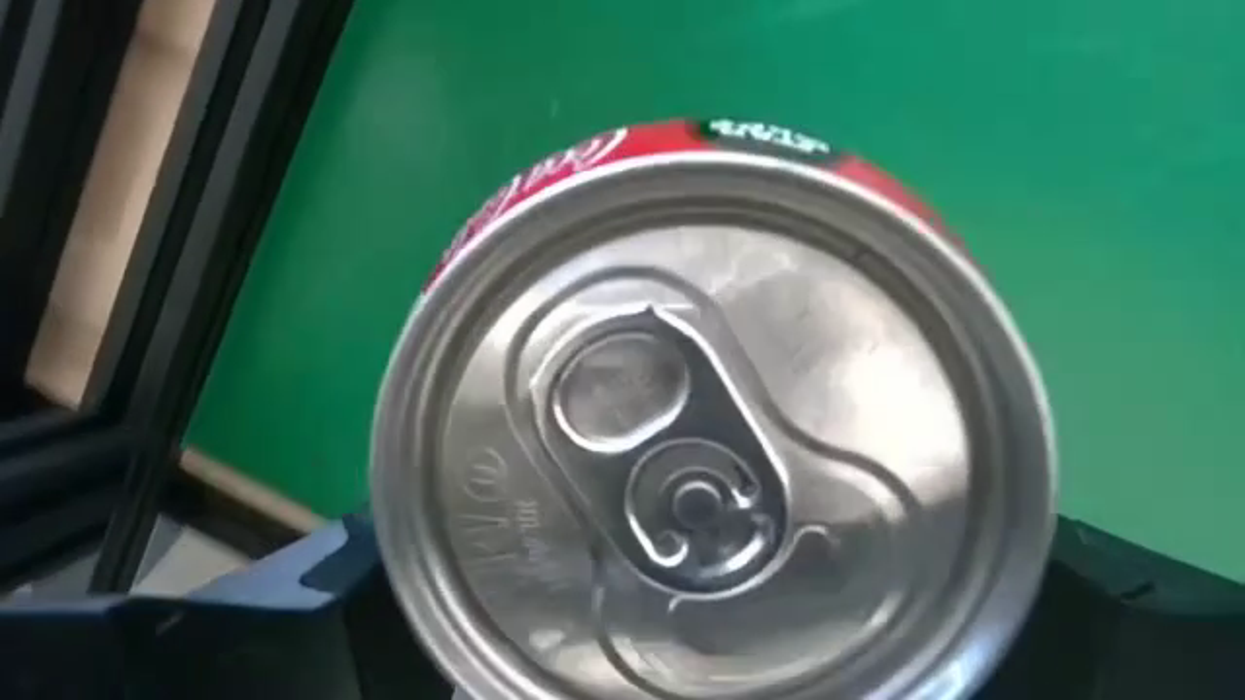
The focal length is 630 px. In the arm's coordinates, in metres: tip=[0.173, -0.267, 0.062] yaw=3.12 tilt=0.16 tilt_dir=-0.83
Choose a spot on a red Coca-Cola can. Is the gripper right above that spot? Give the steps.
Red Coca-Cola can: pixel (711, 438)
Spot straight below the gripper: (686, 466)
Error right in the image ≈ 0.004 m
Error up in the image ≈ 0.022 m
Image right, in the arm's axes = (cos(yaw), sin(yaw)) = (cos(3.12), sin(3.12)) = (-1.000, 0.022)
Image up, in the arm's axes = (-sin(yaw), cos(yaw)) = (-0.022, -1.000)
Move = error right * image right + error up * image up = 0.004 * (-1.000, 0.022) + 0.022 * (-0.022, -1.000) = (-0.004, -0.022) m
Goal = tip + move = (0.173, -0.267) + (-0.004, -0.022) = (0.169, -0.289) m
Distance to move = sqrt((-0.004)^2 + (-0.022)^2) = 0.022 m
Lined up (within 0.02 m)? 0.022 >= 0.02, so no
